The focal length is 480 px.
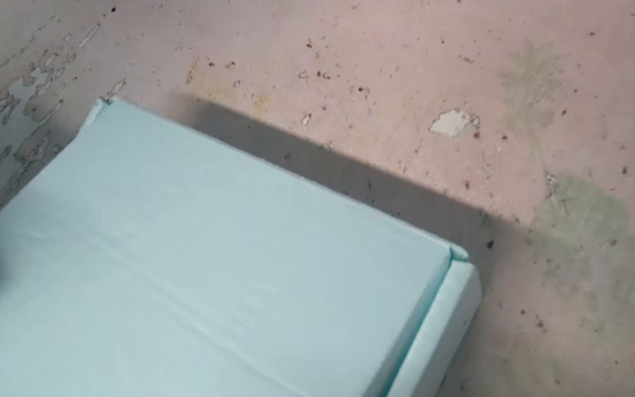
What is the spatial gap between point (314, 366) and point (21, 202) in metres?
0.122

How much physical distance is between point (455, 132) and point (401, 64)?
0.129 feet

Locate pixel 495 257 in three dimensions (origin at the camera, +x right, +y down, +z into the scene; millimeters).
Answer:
(61, 19, 159)

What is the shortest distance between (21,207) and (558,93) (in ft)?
0.623

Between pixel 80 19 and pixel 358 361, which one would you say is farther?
pixel 80 19

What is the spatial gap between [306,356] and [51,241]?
9.6 cm

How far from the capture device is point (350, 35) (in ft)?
0.729

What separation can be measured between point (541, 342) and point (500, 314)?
0.015 m

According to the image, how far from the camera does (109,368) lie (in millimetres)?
131

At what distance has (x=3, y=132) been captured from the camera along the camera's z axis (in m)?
0.295

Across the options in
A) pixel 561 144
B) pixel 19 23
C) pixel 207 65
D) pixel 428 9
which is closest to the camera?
pixel 561 144

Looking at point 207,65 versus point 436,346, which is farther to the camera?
point 207,65

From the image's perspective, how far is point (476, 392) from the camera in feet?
0.471

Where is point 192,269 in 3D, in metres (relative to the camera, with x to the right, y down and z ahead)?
(-0.036, 0.021, 0.145)

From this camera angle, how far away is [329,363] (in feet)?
0.383

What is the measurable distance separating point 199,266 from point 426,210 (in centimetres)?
8.2

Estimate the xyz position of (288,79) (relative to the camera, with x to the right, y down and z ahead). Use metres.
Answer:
(-0.011, -0.047, 0.227)

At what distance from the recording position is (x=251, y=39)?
0.807 feet

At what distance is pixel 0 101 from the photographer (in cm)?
30.8

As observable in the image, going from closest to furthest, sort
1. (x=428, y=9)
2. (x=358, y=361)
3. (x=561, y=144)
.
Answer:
(x=358, y=361), (x=561, y=144), (x=428, y=9)

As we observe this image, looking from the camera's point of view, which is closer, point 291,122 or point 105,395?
point 105,395

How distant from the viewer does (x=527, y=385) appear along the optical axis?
0.139 m

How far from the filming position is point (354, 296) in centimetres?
12.7
